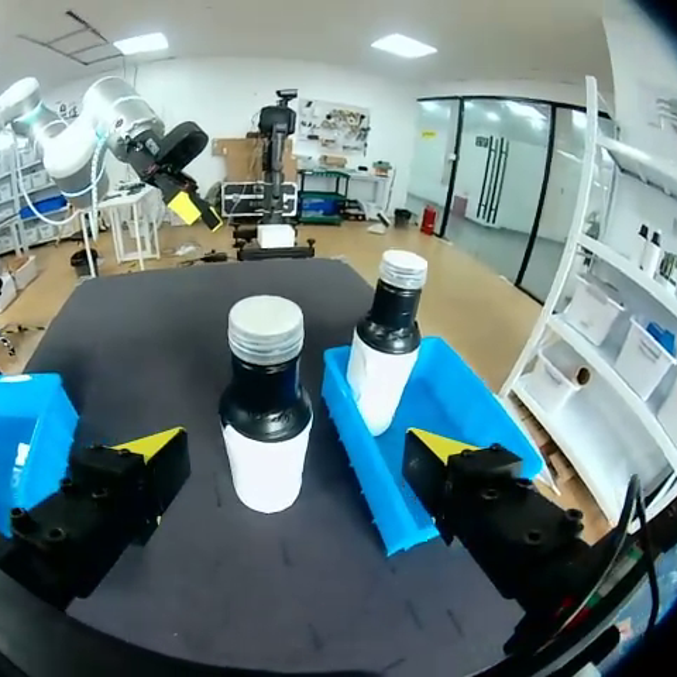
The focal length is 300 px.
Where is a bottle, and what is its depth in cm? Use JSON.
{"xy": [264, 405], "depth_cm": 16.5}
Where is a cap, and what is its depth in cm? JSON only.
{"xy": [264, 323], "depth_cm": 14.6}
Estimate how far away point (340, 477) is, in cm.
27.6
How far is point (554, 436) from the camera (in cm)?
100.3
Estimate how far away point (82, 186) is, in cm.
35.8
